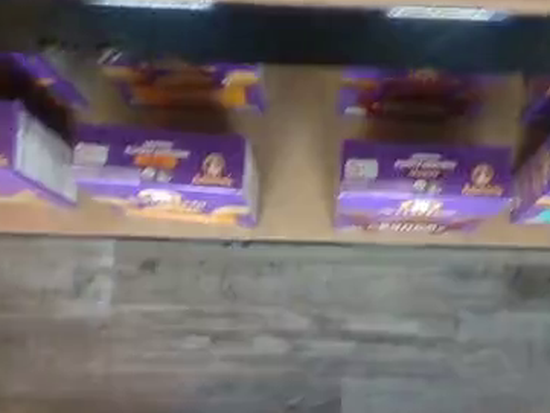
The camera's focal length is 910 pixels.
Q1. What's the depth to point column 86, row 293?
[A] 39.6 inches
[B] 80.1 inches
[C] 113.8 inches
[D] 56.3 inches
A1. A

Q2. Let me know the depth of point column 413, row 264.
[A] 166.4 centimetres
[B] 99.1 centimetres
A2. B

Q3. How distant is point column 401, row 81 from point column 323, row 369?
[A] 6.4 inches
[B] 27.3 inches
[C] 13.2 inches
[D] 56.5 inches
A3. C

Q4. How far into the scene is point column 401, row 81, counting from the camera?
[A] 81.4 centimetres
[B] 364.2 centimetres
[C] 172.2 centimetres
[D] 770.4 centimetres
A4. A

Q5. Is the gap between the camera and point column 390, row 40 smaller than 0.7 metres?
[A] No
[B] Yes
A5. B

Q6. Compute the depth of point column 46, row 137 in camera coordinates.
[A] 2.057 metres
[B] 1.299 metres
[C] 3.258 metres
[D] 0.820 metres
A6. D

